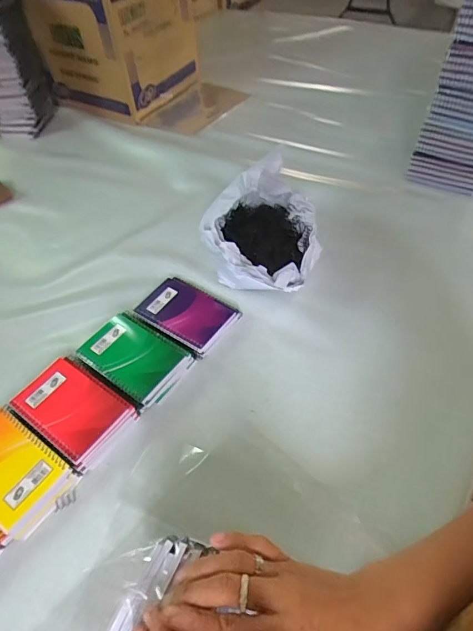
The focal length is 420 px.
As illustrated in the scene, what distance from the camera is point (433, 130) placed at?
2.358ft

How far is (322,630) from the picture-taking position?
25.9 cm

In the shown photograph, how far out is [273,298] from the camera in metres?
0.625

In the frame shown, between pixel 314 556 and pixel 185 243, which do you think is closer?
pixel 314 556

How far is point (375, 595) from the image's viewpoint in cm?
28.8

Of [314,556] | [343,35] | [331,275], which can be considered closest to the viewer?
[314,556]

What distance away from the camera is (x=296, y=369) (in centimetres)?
55.3

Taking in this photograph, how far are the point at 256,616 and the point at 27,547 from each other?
29.2 centimetres

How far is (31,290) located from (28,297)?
0.052ft

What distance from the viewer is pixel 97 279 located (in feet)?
2.270

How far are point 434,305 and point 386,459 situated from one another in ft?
0.819

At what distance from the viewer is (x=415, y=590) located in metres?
0.290

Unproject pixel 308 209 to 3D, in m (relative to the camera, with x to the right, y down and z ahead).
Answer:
(0.110, -0.161, 0.636)

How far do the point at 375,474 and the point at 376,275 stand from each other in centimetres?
31.9

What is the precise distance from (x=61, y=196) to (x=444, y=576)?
0.875 metres

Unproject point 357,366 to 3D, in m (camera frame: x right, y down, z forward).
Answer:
(0.160, 0.067, 0.554)

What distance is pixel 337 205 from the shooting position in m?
0.763

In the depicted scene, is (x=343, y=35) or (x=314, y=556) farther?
(x=343, y=35)

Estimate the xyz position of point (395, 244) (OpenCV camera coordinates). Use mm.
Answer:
(272, -122, 717)

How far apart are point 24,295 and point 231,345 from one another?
0.364 metres

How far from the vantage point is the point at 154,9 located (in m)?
1.002

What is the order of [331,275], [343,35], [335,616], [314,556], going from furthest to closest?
[343,35], [331,275], [314,556], [335,616]

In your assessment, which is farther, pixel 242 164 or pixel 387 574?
pixel 242 164
